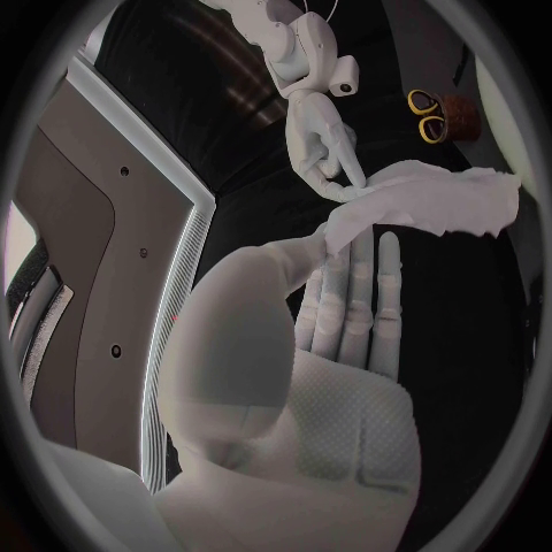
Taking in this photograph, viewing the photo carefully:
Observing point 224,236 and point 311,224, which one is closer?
point 311,224

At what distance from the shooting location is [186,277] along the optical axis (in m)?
1.14

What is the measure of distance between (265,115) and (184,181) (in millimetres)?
791

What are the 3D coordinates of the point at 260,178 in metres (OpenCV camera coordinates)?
(-0.129, -0.600, 1.097)

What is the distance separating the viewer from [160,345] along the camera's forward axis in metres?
0.91

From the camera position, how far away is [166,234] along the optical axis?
1.00 m

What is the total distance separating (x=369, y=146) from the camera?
659 millimetres

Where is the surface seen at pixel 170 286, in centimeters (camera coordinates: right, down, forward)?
(-80.5, 5.5, 102.6)

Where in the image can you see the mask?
(426,201)

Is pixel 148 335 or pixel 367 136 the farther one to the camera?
pixel 148 335

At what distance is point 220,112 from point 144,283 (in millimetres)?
1075

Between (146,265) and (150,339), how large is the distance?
42.3 centimetres

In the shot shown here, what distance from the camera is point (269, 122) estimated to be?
849 millimetres

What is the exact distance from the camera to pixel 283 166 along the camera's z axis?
990 millimetres

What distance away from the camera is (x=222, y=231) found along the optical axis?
3.811ft

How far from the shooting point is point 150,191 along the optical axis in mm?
873

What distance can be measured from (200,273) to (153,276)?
366 mm

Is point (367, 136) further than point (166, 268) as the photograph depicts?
No
